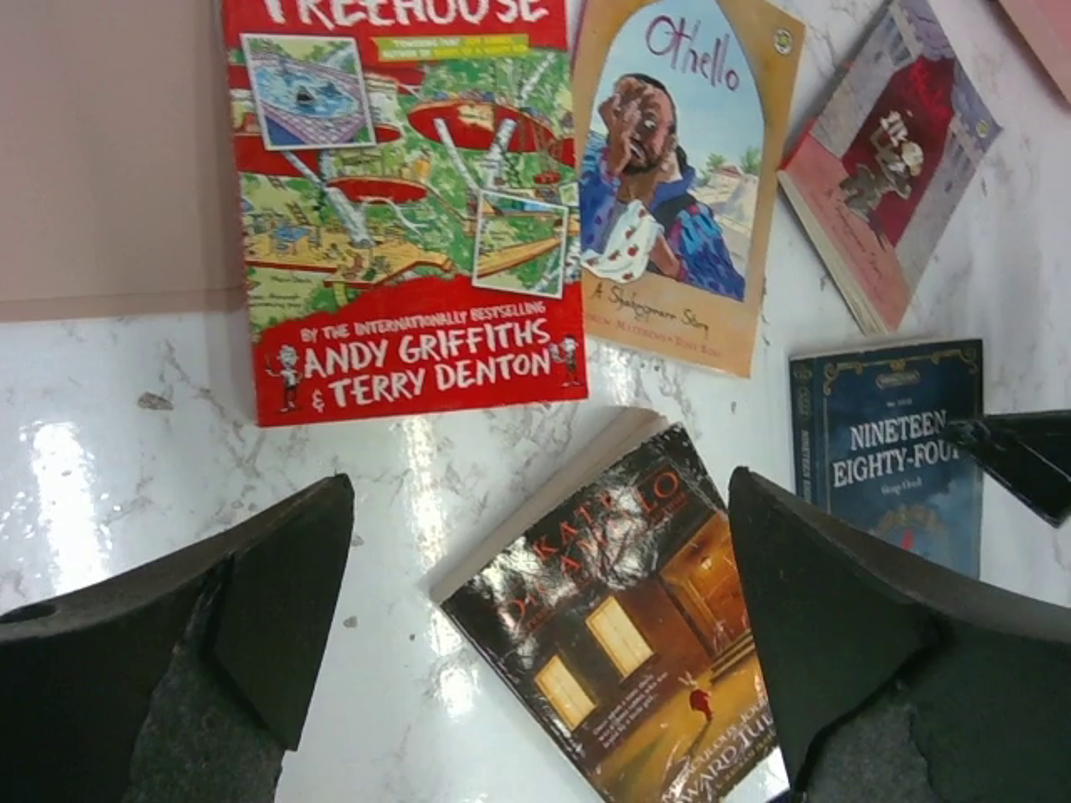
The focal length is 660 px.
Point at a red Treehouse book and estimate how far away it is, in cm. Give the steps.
Position in the image: (404, 126)
Opposite edges: (242, 213), (576, 190)
Apparent span = sqrt((576 - 242)^2 + (213 - 190)^2) = 335 px
Actual span: about 12.9 cm
Depth = focal length * actual span / apparent span = 660 * 12.9 / 335 = 25.4 cm
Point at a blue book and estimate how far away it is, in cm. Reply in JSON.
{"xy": [872, 410], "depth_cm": 38.6}
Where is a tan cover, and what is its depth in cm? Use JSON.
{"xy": [760, 25], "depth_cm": 34.1}
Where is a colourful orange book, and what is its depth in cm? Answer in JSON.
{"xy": [879, 171], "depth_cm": 39.1}
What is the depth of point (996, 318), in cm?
48.7
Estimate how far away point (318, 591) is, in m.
0.125
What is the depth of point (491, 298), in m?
0.260
